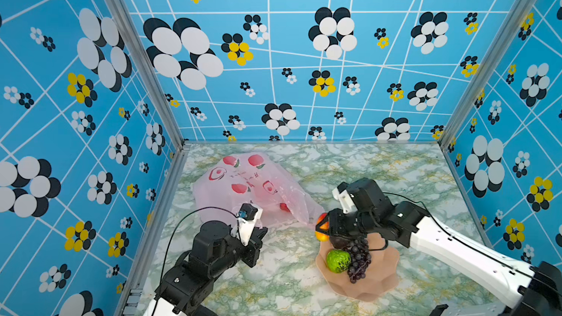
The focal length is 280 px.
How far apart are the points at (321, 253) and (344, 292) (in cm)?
12.7
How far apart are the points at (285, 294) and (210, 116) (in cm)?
76.0
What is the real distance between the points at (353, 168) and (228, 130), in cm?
56.9
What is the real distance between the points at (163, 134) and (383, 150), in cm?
93.7
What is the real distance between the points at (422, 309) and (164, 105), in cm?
113.7
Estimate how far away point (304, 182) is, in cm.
109.9
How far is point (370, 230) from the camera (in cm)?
63.5
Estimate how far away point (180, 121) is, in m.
1.186
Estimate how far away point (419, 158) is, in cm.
116.9
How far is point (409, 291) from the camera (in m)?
0.834
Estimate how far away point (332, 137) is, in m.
1.267
